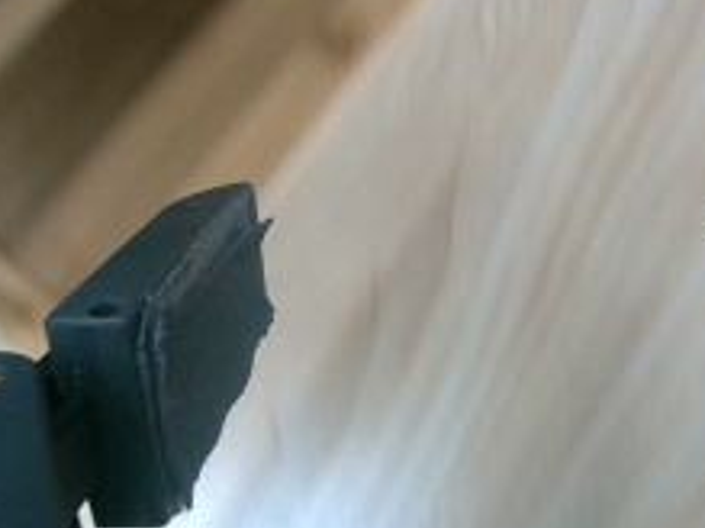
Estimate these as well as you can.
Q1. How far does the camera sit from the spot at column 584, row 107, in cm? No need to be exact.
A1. 21 cm

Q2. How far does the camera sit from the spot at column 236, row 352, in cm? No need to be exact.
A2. 10 cm

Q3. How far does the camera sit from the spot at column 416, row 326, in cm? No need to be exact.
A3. 21 cm

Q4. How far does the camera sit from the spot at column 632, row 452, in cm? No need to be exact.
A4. 17 cm

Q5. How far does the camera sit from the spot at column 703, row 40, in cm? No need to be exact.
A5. 21 cm

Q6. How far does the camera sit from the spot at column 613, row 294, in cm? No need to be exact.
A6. 19 cm

